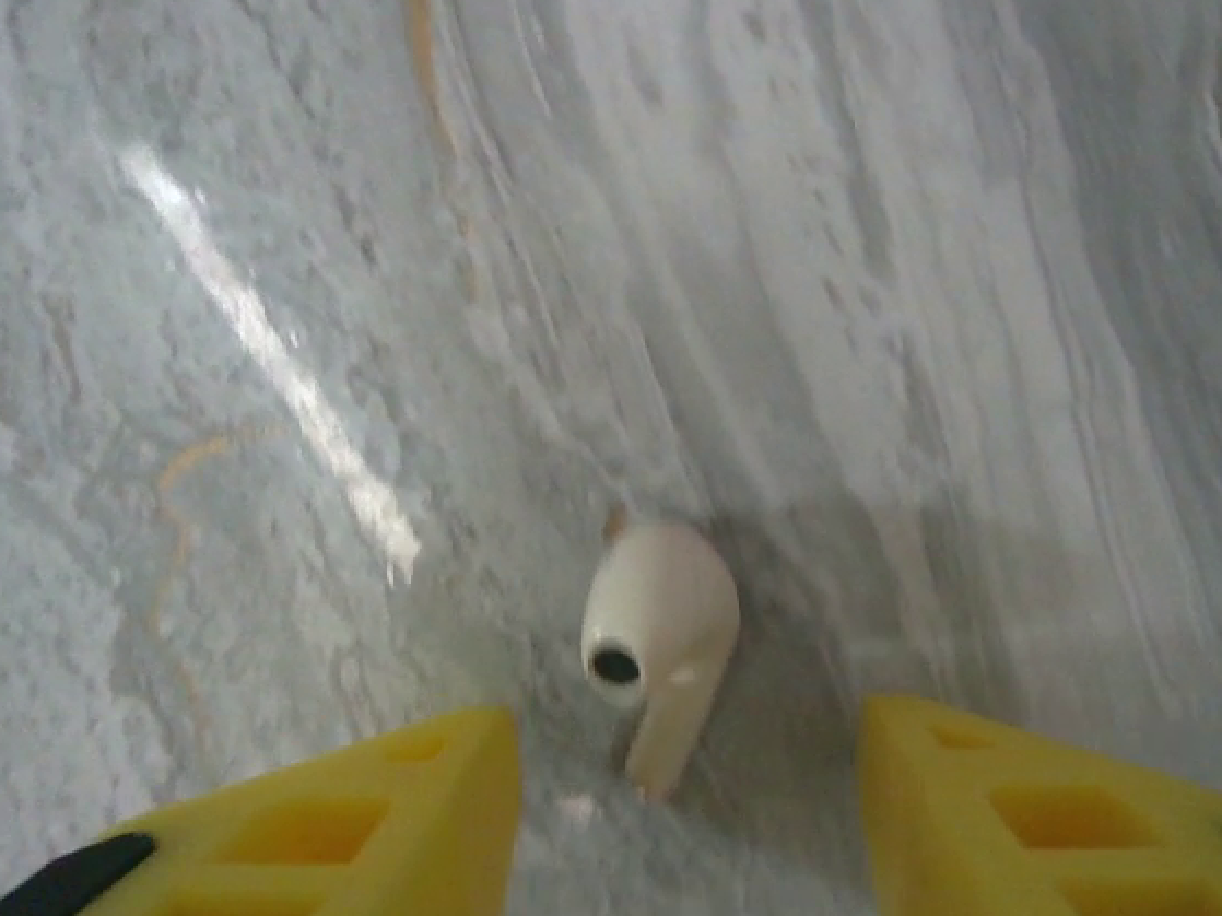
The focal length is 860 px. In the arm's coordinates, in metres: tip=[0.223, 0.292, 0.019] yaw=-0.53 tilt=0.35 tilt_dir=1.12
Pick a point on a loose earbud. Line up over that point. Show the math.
Loose earbud: pixel (659, 626)
Going straight down, the gripper lands at: (688, 741)
Gap right in the image ≈ -0.003 m
Gap up in the image ≈ 0.017 m
Image right, in the arm's axes = (cos(yaw), sin(yaw)) = (cos(-0.53), sin(-0.53)) = (0.863, -0.506)
Image up, in the arm's axes = (-sin(yaw), cos(yaw)) = (0.506, 0.863)
Move = gap right · image right + gap up · image up = -0.003 · (0.863, -0.506) + 0.017 · (0.506, 0.863) = (0.006, 0.016) m
New position = tip + move = (0.223, 0.292) + (0.006, 0.016) = (0.229, 0.308) m
Length of the move = √(0.006² + 0.016²) = 0.017 m
Lined up before the move (within 0.02 m)? 0.017 < 0.02, so yes
